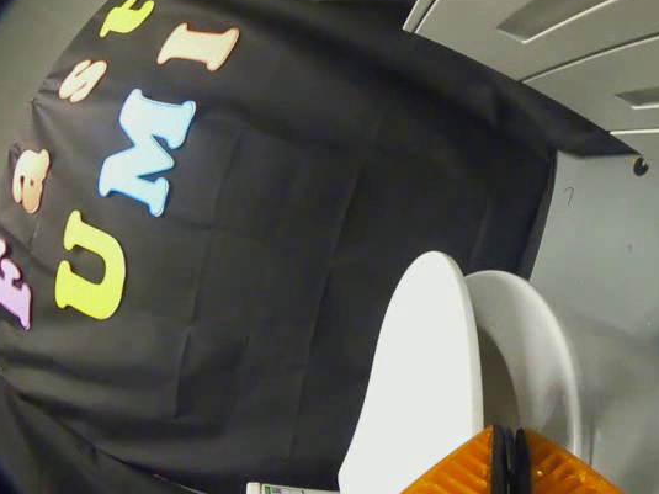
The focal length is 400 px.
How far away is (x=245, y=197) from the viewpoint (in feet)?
3.491

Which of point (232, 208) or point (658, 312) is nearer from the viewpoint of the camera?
point (658, 312)

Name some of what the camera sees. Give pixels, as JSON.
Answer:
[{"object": "seat", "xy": [531, 359]}]

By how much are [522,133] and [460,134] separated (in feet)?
0.590

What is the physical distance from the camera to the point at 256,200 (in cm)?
106.0

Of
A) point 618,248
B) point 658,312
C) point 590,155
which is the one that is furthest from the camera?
point 590,155

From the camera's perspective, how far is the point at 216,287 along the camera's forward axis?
1068mm

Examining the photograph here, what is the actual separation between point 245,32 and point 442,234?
36.33 inches

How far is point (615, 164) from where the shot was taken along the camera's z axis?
0.664 metres

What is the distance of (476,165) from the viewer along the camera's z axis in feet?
3.311

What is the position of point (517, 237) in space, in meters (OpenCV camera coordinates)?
(0.497, -0.033, 0.989)

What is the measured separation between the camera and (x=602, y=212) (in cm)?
67.5

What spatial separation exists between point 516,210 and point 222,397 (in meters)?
1.009

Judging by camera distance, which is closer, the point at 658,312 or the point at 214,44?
the point at 658,312

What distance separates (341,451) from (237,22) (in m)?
1.422

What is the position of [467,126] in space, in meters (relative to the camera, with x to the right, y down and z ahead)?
(0.350, -0.383, 1.013)

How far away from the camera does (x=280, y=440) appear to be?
39.77 inches

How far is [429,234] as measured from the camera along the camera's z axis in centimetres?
101.0
